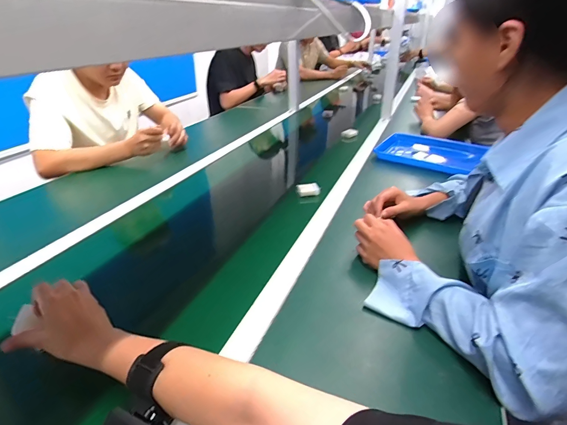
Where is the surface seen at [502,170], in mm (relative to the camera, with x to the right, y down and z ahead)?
(303, -58, 476)

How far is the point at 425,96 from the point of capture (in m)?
1.41

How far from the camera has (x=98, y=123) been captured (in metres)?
1.21

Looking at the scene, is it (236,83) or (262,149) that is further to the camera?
(262,149)

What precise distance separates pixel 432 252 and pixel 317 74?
211.4 centimetres

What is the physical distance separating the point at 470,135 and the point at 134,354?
4.843 feet

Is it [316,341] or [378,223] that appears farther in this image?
[378,223]

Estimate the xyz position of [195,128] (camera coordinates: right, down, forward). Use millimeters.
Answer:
(-567, -542, 2208)

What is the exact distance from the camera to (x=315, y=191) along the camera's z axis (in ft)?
2.87

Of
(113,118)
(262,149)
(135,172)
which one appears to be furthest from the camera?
(262,149)

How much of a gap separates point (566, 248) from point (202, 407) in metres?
0.40

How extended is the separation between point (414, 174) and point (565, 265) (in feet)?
2.38

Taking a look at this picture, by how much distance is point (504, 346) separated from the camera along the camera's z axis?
399mm

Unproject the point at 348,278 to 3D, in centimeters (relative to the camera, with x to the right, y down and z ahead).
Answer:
(11.7, 11.9, 61.4)

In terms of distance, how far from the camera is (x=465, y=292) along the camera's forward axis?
1.579 ft

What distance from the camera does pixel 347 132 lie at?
51.63 inches

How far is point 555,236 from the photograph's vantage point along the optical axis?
14.35 inches

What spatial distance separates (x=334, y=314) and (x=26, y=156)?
101.7cm

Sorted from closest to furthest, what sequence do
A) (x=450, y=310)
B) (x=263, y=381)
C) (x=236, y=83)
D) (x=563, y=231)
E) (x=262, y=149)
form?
(x=263, y=381) → (x=563, y=231) → (x=450, y=310) → (x=236, y=83) → (x=262, y=149)

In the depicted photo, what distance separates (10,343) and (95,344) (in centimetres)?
11.4

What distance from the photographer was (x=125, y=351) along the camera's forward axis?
1.212 feet

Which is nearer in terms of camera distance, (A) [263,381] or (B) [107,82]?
(A) [263,381]

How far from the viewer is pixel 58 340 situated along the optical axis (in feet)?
1.35
